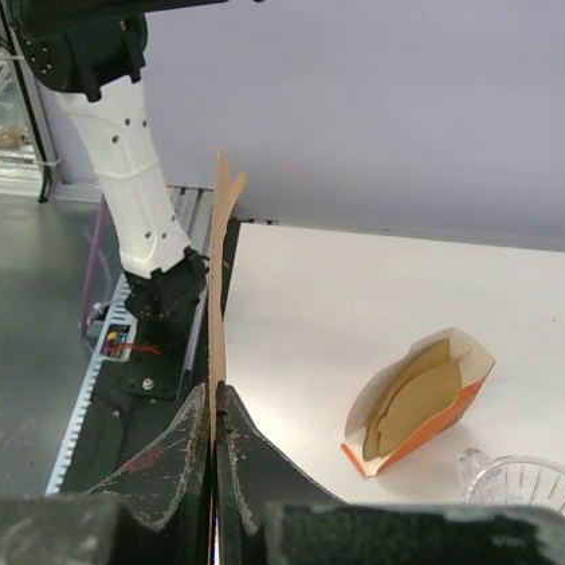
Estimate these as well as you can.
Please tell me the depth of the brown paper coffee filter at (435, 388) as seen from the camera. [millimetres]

561 mm

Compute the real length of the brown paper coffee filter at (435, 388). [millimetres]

109 mm

